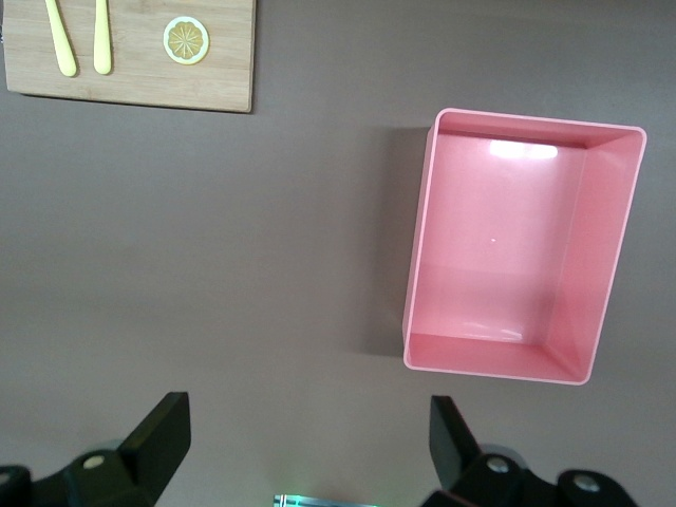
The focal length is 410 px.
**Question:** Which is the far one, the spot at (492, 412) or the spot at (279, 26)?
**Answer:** the spot at (492, 412)

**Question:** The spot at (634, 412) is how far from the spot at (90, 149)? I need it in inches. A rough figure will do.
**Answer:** approx. 36 in

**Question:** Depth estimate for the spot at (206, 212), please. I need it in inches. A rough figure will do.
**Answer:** approx. 23 in

